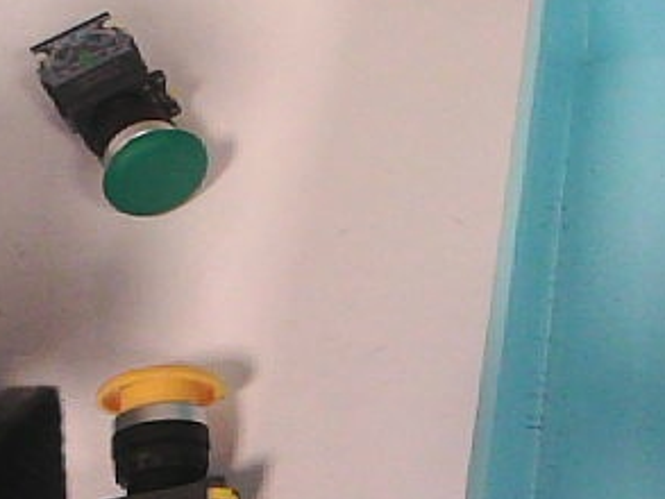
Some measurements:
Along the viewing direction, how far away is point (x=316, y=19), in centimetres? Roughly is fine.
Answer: Relative to the camera, point (x=316, y=19) sits at a depth of 46 cm.
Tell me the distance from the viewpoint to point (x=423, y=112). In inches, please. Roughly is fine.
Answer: Along the camera's viewing axis, point (x=423, y=112) is 17 in out.
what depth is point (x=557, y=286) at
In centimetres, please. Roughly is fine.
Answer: The estimated depth of point (x=557, y=286) from the camera is 38 cm.
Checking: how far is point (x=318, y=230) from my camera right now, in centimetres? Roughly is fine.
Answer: The estimated depth of point (x=318, y=230) from the camera is 41 cm.
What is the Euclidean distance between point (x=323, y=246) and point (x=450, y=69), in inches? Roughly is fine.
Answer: Measured in 3D, the distance from point (x=323, y=246) to point (x=450, y=69) is 4 in.
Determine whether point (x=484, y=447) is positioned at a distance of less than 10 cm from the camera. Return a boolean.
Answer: False
